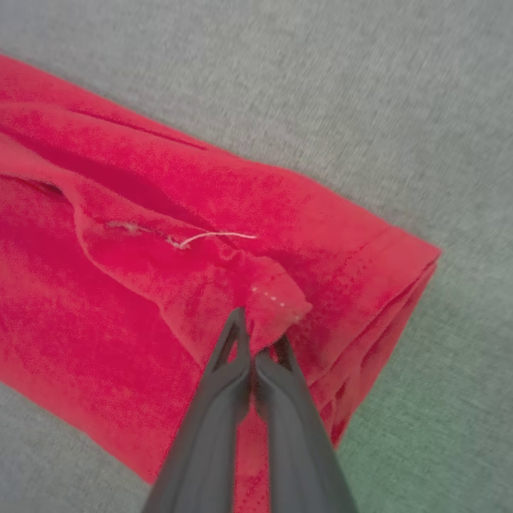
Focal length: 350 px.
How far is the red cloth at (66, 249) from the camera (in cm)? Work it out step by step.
True span ~ 13.5 cm
Endpoints: (11, 385), (124, 109)
Span in pixels = sqrt((124 - 11)**2 + (385 - 109)**2) = 298 px
Depth = focal length * true span / span in pixels = 350 * 13.5 / 298 = 15.9 cm
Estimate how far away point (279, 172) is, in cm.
13.1
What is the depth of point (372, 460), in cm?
12.6
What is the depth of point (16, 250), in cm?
15.6
